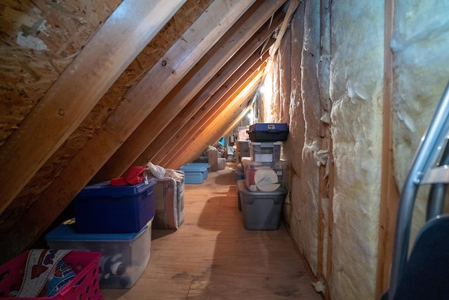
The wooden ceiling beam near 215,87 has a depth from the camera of 1.80m.
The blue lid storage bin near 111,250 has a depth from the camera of 1.22m.
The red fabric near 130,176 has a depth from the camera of 1.31m.
